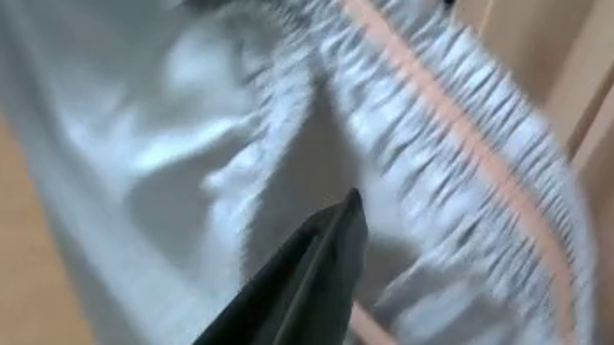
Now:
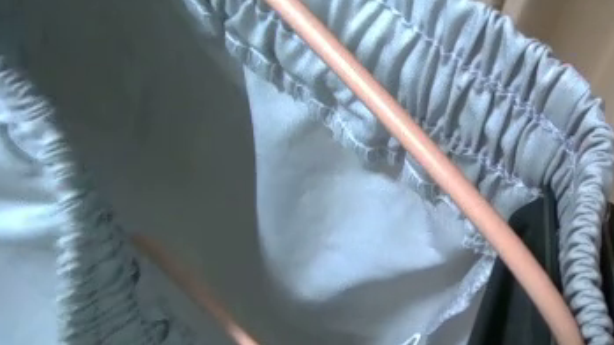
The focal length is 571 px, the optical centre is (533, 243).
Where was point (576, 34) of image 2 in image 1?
out of view
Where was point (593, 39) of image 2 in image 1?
out of view
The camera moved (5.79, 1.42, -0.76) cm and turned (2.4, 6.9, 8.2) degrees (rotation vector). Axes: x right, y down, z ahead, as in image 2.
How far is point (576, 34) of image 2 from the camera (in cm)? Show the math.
Match in image 1: out of view, so can't triangulate
Estimated depth ~ 58.2 cm
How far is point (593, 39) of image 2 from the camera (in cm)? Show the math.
Match in image 1: out of view, so can't triangulate
Estimated depth ~ 57.4 cm
